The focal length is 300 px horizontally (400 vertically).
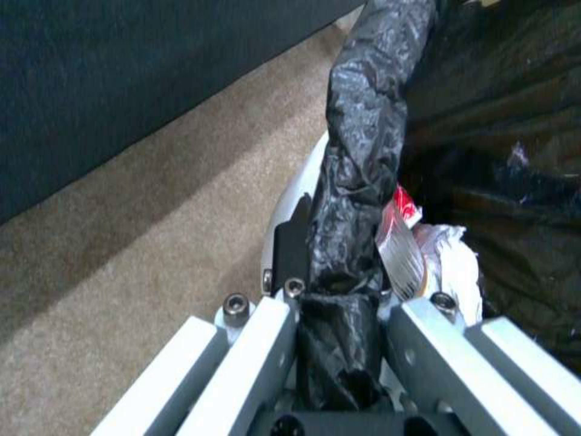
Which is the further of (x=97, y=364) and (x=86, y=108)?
(x=97, y=364)

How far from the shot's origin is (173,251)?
16.66 inches

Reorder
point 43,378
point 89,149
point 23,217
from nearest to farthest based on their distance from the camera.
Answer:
point 89,149 → point 43,378 → point 23,217

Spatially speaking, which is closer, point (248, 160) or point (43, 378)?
point (43, 378)

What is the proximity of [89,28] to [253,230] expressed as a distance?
13.05 inches

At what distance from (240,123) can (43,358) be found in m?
0.374

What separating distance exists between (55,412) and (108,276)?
12.2 centimetres

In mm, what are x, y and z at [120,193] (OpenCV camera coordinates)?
(-245, -28, 422)

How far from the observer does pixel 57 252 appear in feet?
1.219

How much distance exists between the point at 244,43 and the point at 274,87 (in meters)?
0.318

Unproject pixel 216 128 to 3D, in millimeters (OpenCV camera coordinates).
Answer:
(-128, -119, 514)

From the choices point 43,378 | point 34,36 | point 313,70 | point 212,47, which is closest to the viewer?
point 34,36

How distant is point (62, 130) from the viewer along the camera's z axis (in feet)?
0.625

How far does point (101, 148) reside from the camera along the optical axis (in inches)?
8.90

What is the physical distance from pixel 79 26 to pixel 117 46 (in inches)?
0.96

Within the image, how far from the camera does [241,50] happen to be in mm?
283

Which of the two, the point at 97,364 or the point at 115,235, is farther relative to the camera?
the point at 115,235

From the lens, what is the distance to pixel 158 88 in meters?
0.232

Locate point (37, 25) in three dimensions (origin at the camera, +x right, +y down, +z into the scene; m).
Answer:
(-0.127, -0.073, 0.145)

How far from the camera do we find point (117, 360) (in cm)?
35.9

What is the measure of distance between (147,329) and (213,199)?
0.558ft

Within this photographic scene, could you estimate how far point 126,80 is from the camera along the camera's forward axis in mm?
204

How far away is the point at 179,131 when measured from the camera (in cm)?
48.6
